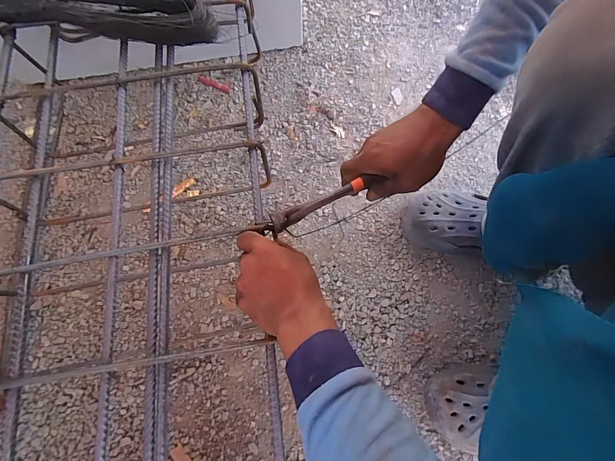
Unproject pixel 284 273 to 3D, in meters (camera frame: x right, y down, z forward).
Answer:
(-0.023, 0.043, 0.315)

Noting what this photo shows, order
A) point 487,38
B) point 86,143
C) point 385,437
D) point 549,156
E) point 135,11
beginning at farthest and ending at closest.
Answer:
1. point 86,143
2. point 135,11
3. point 487,38
4. point 549,156
5. point 385,437

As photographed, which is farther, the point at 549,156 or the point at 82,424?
the point at 82,424

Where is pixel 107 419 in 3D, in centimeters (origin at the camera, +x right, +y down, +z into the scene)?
(-30.0, 28.4, 48.0)

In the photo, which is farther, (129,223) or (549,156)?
(129,223)

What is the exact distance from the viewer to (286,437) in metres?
0.466

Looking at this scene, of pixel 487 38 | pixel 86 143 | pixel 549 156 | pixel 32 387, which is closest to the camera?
pixel 549 156

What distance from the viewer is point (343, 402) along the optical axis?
22.1 cm

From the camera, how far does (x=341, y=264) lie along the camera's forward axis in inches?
21.25

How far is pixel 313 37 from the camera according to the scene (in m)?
0.699

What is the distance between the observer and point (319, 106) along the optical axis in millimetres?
642

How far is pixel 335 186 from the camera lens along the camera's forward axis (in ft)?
1.934

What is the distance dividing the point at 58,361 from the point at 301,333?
0.456 meters

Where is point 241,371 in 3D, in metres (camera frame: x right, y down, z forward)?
(-0.101, 0.217, 0.490)

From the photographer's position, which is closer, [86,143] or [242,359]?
[242,359]

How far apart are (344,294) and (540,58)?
39.2 centimetres

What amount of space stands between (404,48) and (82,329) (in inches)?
32.16

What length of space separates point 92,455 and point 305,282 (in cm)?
44.4

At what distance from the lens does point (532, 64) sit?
0.720ft

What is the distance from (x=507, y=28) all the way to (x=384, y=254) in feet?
1.129

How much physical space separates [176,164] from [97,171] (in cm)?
15.0

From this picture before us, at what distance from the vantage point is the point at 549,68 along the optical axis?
20.3 centimetres

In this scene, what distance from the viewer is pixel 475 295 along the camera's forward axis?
517mm
